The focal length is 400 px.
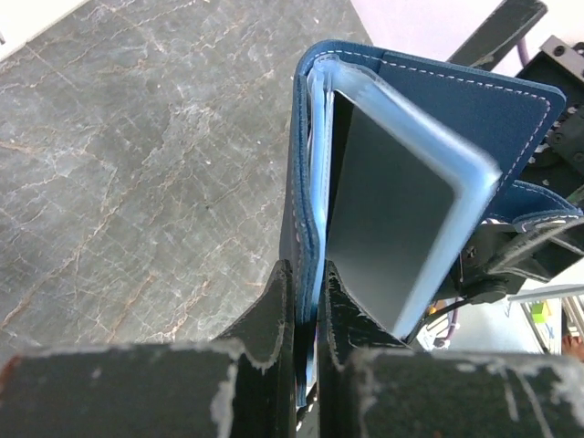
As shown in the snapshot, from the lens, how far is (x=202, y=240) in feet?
1.076

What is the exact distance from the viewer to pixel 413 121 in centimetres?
11.3

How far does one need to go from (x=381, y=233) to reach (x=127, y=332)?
0.205m

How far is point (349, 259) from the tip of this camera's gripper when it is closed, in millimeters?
17

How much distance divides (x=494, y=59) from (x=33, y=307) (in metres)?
0.298

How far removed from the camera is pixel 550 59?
0.695 feet

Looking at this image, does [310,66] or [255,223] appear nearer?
[310,66]

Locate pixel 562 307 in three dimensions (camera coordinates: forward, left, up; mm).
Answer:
(1171, -841, -277)

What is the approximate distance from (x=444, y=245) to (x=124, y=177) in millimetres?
248

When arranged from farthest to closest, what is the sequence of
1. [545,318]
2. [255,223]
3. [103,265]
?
1. [545,318]
2. [255,223]
3. [103,265]

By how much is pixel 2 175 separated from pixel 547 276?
318mm

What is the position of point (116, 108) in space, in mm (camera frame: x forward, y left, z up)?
(307, 134, 85)

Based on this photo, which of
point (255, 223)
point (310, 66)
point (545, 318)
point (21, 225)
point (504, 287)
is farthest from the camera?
point (545, 318)

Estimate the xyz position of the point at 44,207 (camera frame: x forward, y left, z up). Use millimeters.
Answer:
(255, 155, 7)

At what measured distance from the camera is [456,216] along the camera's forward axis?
0.372ft

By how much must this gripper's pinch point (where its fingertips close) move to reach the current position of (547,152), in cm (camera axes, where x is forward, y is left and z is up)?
(5.8, -13.4, 5.5)

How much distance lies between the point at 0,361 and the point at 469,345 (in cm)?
60.5

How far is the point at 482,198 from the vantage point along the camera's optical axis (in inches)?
4.22

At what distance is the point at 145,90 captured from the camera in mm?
330

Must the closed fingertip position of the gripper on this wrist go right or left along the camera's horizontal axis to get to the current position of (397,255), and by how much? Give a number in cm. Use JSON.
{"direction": "right", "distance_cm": 3.1}

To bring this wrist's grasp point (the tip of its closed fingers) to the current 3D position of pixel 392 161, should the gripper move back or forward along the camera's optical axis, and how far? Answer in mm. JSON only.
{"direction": "back", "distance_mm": 27}

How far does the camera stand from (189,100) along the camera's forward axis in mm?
360

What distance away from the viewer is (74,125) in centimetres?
28.2

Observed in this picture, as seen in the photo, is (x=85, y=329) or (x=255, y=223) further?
(x=255, y=223)

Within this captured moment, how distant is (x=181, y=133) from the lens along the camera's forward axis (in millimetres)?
343

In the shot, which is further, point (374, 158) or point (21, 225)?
point (21, 225)

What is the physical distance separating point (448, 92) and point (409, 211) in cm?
3.9
